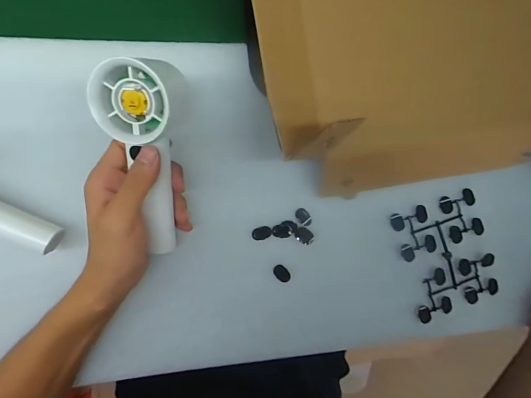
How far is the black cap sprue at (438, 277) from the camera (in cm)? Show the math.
Edge pixels: (417, 204), (452, 310)
Real span ≈ 12.1 cm
Span in pixels = √((452 − 417)² + (310 − 204)²) = 112 px
Focal length ≈ 320 px
Distance from the camera = focal length × real span / span in pixels = 320 × 12.1 / 112 = 34.6 cm
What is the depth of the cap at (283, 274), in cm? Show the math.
Edge pixels: (275, 265), (287, 281)
Real span ≈ 2.1 cm
Span in pixels = √((287 − 275)² + (281 − 265)²) = 20 px
Distance from the camera = focal length × real span / span in pixels = 320 × 2.1 / 20 = 33.6 cm
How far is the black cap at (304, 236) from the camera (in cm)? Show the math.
Edge pixels: (296, 229), (312, 242)
Real span ≈ 2.1 cm
Span in pixels = √((312 − 296)² + (242 − 229)²) = 21 px
Distance from the camera = focal length × real span / span in pixels = 320 × 2.1 / 21 = 32.0 cm
